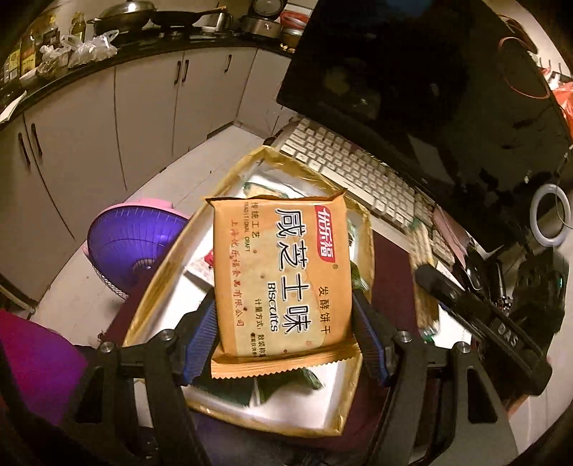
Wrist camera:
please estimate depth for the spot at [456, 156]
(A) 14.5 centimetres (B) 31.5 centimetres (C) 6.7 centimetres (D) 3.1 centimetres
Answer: (B) 31.5 centimetres
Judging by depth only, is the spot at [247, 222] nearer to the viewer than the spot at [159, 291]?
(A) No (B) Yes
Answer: (B) Yes
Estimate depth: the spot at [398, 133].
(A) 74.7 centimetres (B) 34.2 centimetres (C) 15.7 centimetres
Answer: (B) 34.2 centimetres
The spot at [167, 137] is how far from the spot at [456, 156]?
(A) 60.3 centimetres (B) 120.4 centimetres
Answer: (B) 120.4 centimetres
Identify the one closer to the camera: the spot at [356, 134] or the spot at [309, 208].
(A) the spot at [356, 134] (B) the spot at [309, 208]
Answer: (B) the spot at [309, 208]
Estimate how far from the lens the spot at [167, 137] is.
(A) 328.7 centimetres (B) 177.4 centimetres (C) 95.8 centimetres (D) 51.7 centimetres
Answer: (C) 95.8 centimetres
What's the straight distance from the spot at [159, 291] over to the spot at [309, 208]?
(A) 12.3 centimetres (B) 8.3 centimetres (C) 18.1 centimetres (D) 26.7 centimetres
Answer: (A) 12.3 centimetres
